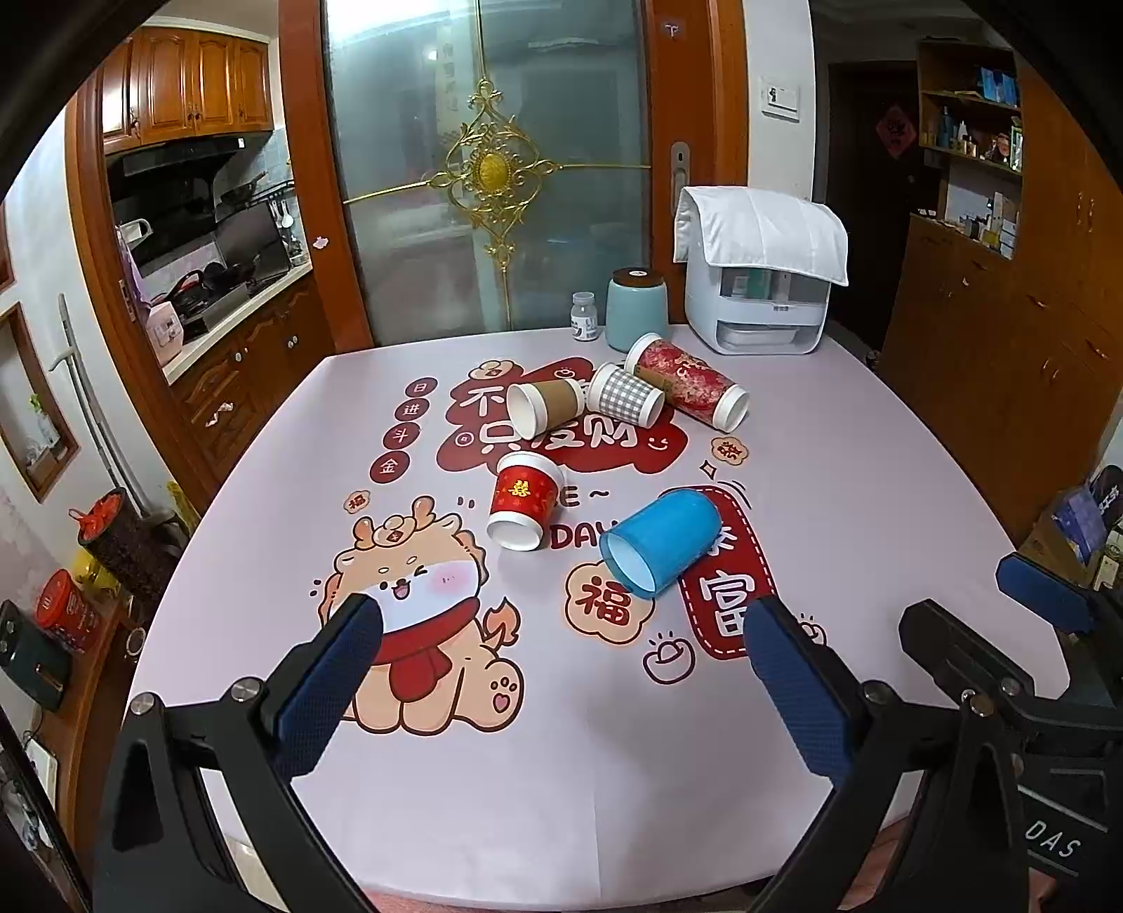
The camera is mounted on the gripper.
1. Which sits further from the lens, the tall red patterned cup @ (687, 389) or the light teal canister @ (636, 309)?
The light teal canister
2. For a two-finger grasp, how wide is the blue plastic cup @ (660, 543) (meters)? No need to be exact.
0.07 m
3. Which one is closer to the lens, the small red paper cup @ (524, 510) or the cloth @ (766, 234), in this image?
The small red paper cup
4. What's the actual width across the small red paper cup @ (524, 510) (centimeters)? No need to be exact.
6 cm
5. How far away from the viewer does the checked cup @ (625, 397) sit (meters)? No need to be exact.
0.54 m
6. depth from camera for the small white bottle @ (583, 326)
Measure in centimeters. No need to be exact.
77 cm
